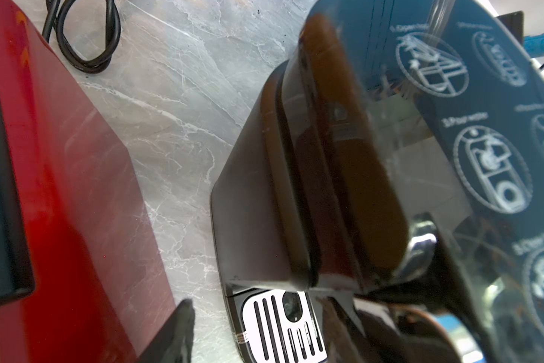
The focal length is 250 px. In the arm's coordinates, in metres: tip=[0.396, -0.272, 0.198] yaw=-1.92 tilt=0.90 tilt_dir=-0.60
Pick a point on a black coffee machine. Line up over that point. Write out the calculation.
Black coffee machine: pixel (493, 292)
Where the gripper would land: (208, 292)
Offset right in the picture: about 0.035 m
Offset up in the picture: about 0.007 m
Picture right, in the arm's axes = (cos(yaw), sin(yaw)) = (cos(-1.92), sin(-1.92)) = (-0.342, -0.940)
Picture up, in the arm's axes = (-sin(yaw), cos(yaw)) = (0.940, -0.342)
Move = offset right * picture right + offset up * picture up = 0.035 * (-0.342, -0.940) + 0.007 * (0.940, -0.342) = (-0.005, -0.035) m
New position = tip + move = (0.396, -0.272) + (-0.005, -0.035) = (0.391, -0.307) m
Length of the move = sqrt((-0.005)^2 + (-0.035)^2) = 0.035 m
Lined up to begin with (within 0.02 m)? 0.035 >= 0.02, so no
